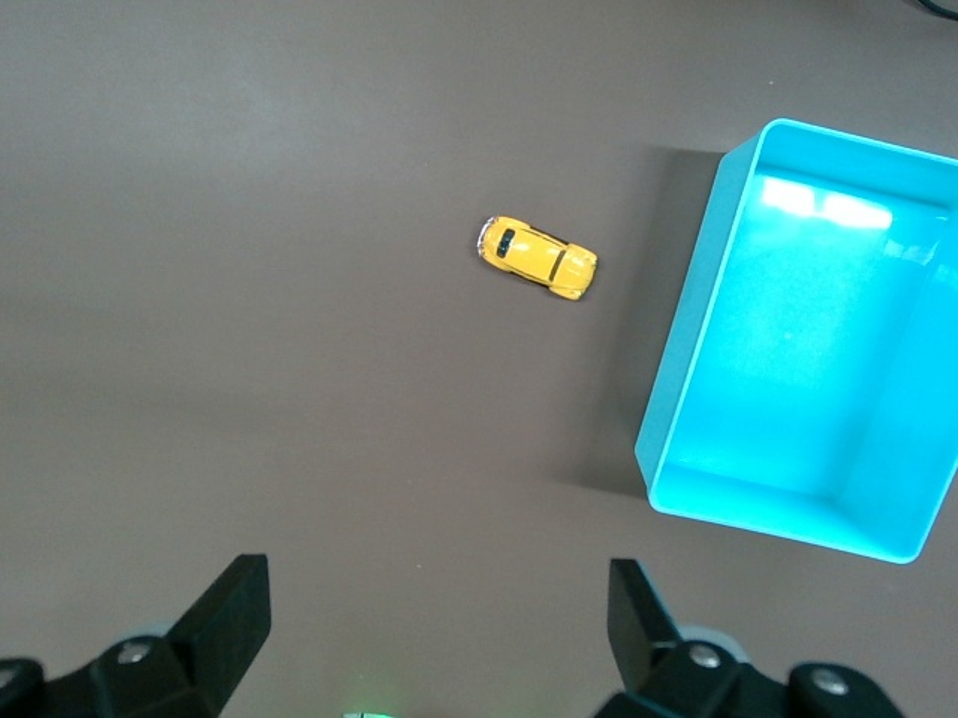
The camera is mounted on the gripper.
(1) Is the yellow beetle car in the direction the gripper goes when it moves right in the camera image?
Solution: yes
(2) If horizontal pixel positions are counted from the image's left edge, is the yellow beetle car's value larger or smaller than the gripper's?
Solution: larger
